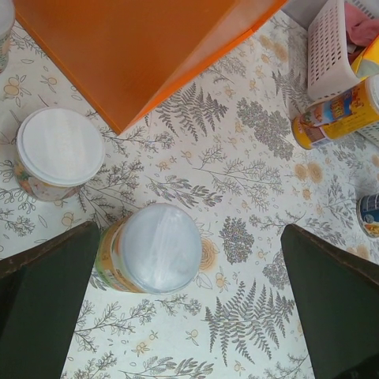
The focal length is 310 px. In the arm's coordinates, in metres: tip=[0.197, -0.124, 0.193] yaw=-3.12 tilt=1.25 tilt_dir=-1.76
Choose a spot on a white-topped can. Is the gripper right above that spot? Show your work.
White-topped can: pixel (153, 247)
Spot straight below the gripper: (85, 261)
Offset right in the picture: about 0.031 m
Offset up in the picture: about 0.006 m
Picture right, in the arm's axes = (cos(yaw), sin(yaw)) = (cos(-3.12), sin(-3.12)) = (-1.000, -0.022)
Picture up, in the arm's axes = (-sin(yaw), cos(yaw)) = (0.022, -1.000)
Move = offset right * picture right + offset up * picture up = 0.031 * (-1.000, -0.022) + 0.006 * (0.022, -1.000) = (-0.031, -0.007) m
Target = tip + move = (0.197, -0.124) + (-0.031, -0.007) = (0.166, -0.131) m
Distance to move = sqrt((-0.031)^2 + (-0.007)^2) = 0.032 m
Lined up (within 0.02 m)? 0.032 >= 0.02, so no
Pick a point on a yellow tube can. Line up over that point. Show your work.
Yellow tube can: pixel (343, 111)
Spot straight below the gripper: (85, 261)
Offset right in the picture: about 0.327 m
Offset up in the picture: about 0.231 m
Picture right, in the arm's axes = (cos(yaw), sin(yaw)) = (cos(-3.12), sin(-3.12)) = (-1.000, -0.022)
Picture up, in the arm's axes = (-sin(yaw), cos(yaw)) = (0.022, -1.000)
Move = offset right * picture right + offset up * picture up = 0.327 * (-1.000, -0.022) + 0.231 * (0.022, -1.000) = (-0.322, -0.238) m
Target = tip + move = (0.197, -0.124) + (-0.322, -0.238) = (-0.125, -0.362) m
Distance to move = sqrt((-0.322)^2 + (-0.238)^2) = 0.400 m
Lined up before the move (within 0.02 m)? 0.400 >= 0.02, so no
